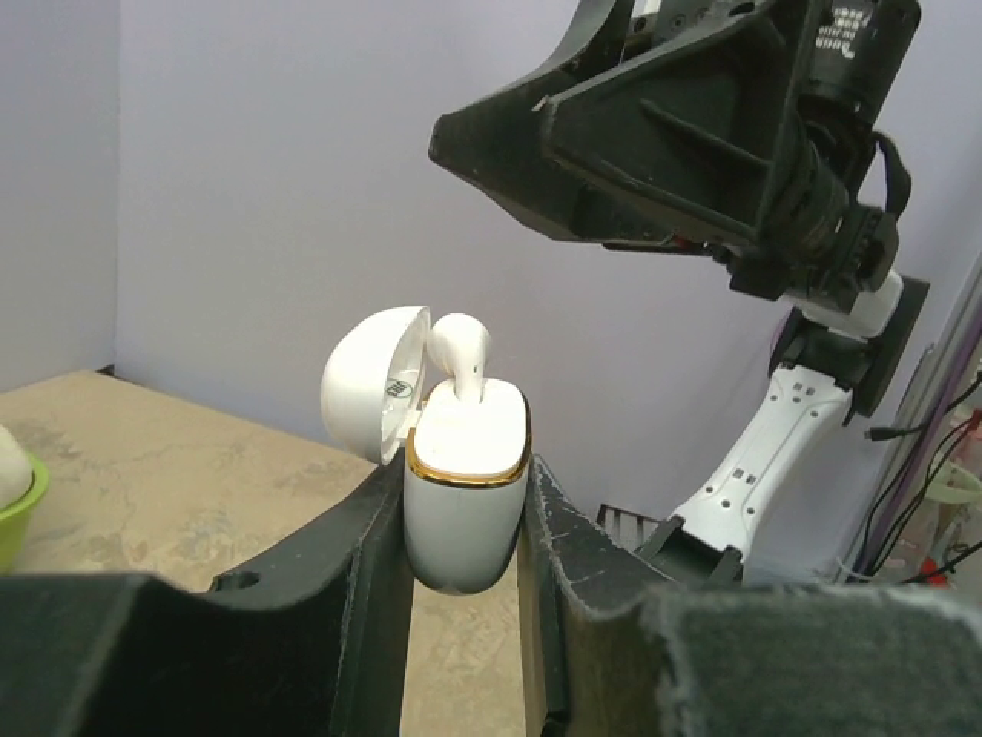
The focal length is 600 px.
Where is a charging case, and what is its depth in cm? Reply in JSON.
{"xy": [468, 452], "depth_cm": 10.9}
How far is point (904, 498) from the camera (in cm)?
65.8
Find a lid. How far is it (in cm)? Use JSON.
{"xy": [373, 372], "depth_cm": 10.9}
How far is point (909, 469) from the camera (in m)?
0.649
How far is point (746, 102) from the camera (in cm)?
18.4
